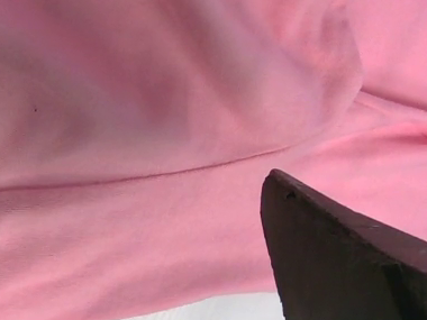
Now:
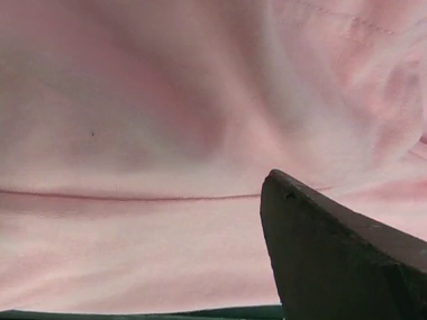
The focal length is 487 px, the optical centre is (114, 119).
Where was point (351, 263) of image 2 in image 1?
on the gripper
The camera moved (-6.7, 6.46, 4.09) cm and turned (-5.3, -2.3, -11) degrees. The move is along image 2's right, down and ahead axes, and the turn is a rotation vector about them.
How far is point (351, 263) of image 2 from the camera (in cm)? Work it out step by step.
In image 1: it moves with the camera, so can't triangulate
Estimated depth ≈ 8.9 cm
